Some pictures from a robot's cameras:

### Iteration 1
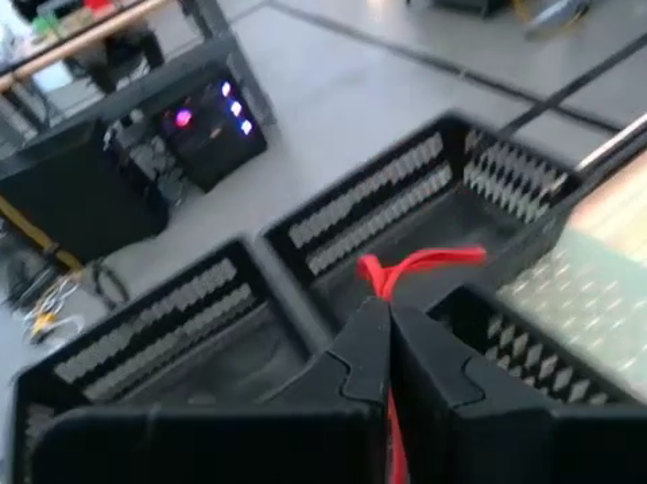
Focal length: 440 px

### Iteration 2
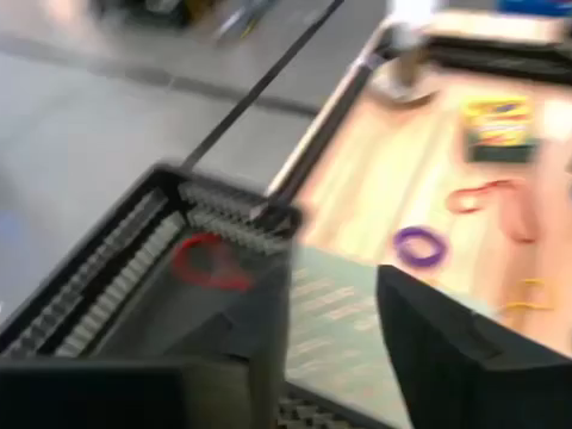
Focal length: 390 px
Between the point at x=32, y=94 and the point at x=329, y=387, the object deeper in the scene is the point at x=32, y=94.
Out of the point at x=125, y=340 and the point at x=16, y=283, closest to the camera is the point at x=125, y=340.
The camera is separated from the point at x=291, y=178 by 49 cm.
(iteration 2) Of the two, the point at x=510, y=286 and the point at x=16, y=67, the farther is the point at x=16, y=67.
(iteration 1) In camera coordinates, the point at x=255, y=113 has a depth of 256 cm.
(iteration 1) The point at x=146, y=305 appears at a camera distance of 27 cm.
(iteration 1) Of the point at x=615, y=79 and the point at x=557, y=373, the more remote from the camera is the point at x=615, y=79.
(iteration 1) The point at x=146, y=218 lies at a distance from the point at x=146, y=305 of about 203 cm.
